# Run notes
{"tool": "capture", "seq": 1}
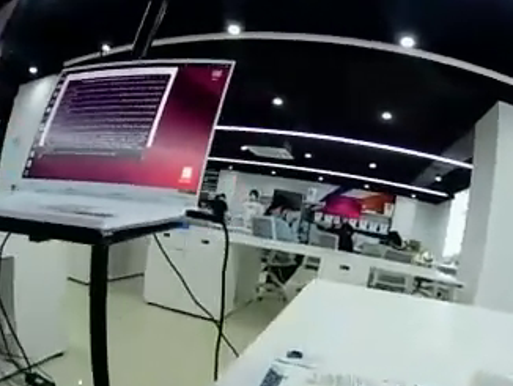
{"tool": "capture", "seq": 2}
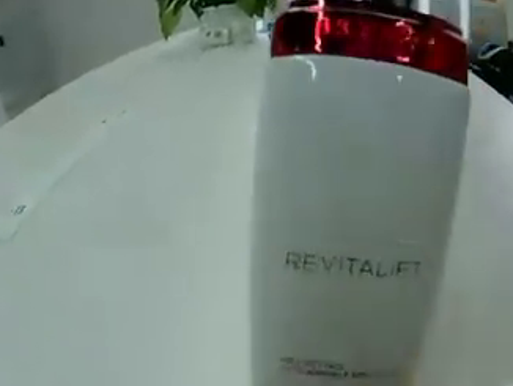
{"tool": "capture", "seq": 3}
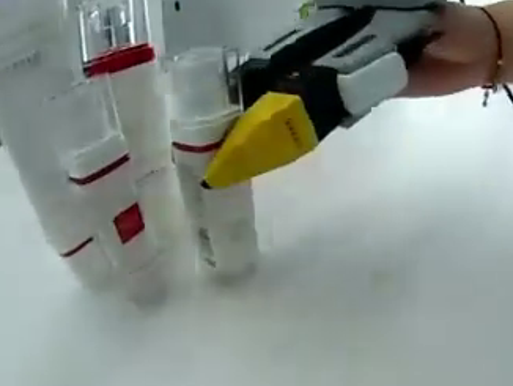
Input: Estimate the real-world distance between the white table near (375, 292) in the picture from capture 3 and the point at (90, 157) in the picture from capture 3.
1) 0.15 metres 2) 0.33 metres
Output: 1
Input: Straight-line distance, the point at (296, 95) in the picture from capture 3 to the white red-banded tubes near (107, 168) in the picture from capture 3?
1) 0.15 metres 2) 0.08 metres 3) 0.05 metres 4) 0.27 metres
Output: 2
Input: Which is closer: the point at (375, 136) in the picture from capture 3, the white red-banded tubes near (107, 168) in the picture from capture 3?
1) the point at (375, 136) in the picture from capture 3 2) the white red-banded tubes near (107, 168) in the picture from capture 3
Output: 2
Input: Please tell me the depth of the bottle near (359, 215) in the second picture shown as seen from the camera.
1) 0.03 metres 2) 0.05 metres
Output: 2
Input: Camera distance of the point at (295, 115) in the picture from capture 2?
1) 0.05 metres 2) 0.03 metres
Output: 1
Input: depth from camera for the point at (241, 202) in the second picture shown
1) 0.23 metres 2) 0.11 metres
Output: 1
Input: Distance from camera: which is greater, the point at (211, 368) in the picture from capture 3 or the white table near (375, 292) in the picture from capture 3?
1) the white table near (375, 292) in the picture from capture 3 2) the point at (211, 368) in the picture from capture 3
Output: 1
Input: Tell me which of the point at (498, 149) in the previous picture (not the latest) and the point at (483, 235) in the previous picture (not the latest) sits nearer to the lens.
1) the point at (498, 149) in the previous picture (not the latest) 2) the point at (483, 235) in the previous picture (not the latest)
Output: 2
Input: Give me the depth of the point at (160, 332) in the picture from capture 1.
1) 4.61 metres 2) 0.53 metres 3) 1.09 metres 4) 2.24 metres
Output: 4
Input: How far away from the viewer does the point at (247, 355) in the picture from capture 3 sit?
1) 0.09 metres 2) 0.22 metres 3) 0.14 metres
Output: 3
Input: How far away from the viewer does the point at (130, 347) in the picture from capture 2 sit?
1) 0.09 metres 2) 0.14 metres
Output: 2
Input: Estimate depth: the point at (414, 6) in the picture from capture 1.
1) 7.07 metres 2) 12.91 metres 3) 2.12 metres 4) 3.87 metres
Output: 3
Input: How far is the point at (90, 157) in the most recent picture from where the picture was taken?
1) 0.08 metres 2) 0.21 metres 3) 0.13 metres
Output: 3
